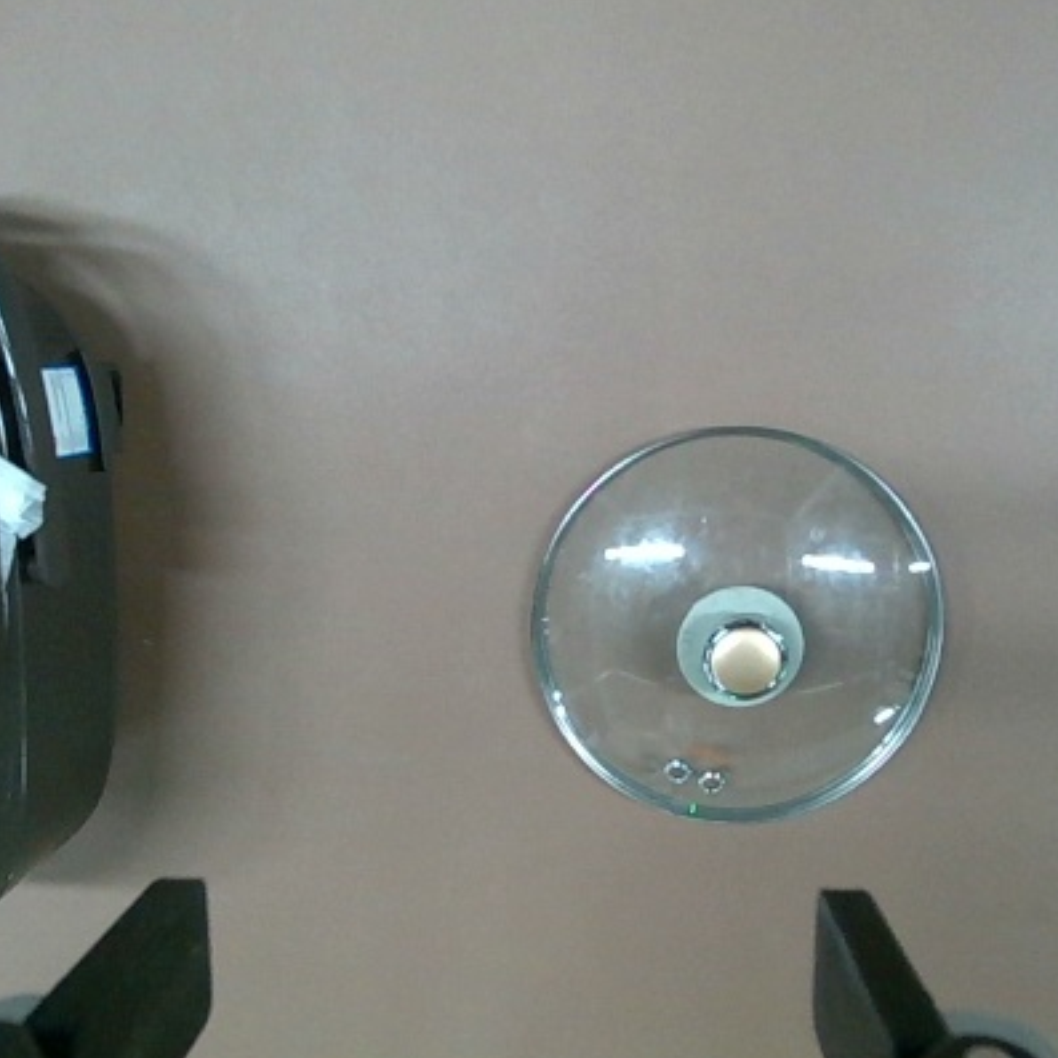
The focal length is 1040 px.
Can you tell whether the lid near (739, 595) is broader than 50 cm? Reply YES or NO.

NO

